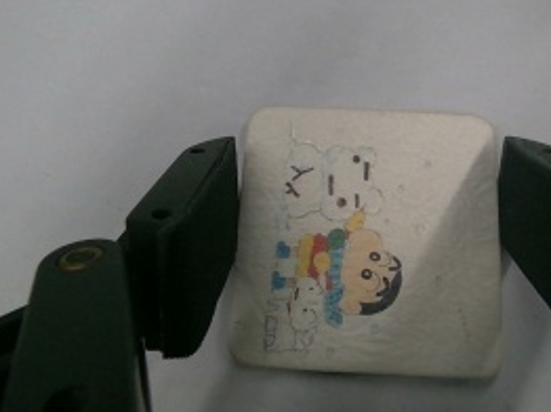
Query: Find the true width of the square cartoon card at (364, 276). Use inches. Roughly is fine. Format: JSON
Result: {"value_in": 2}
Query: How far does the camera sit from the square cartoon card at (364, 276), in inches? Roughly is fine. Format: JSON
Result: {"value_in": 3}
